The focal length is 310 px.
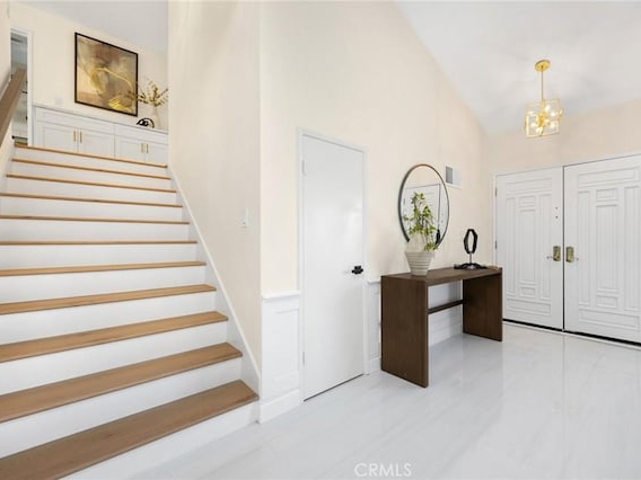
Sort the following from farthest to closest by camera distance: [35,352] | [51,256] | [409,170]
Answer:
[409,170] > [51,256] > [35,352]

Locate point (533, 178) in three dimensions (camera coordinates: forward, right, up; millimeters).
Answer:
(4014, 2869, 828)

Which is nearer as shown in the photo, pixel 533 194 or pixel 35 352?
pixel 35 352

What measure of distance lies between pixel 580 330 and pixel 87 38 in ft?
25.7

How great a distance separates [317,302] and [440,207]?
81.2 inches

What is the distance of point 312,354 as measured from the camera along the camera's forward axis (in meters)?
2.33

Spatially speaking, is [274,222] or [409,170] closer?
[274,222]

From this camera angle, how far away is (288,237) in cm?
220

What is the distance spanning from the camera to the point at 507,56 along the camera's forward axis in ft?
10.7

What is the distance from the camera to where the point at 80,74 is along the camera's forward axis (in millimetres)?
4639

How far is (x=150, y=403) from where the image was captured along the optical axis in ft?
6.07

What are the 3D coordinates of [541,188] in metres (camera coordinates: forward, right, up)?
(3.95, 2.93, 0.68)

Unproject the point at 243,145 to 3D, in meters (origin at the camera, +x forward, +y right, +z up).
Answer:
(2.26, -0.55, 0.68)

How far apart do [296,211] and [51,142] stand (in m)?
3.90

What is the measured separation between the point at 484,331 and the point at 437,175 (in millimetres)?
1983

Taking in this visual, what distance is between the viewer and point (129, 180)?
3.34 metres

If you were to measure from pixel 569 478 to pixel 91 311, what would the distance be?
2.85m

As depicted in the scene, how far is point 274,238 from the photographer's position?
2.13 meters

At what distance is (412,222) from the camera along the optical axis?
313cm

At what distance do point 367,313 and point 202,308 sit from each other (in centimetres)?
137

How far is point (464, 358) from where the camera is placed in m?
3.03

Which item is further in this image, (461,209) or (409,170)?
(461,209)

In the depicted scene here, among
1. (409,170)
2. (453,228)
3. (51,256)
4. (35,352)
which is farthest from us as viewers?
(453,228)
